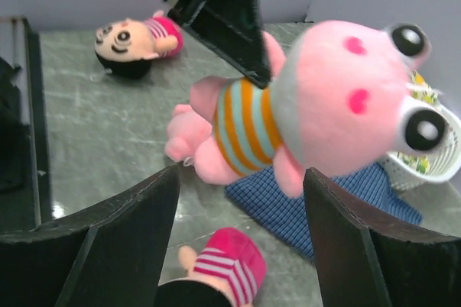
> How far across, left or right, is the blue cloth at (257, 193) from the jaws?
right by 0.6 in
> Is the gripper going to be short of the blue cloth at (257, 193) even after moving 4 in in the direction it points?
yes
